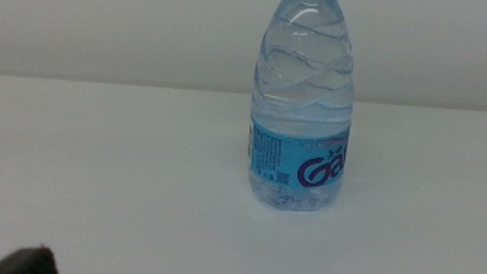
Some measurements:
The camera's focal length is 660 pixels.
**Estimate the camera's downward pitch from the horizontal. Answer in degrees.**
29

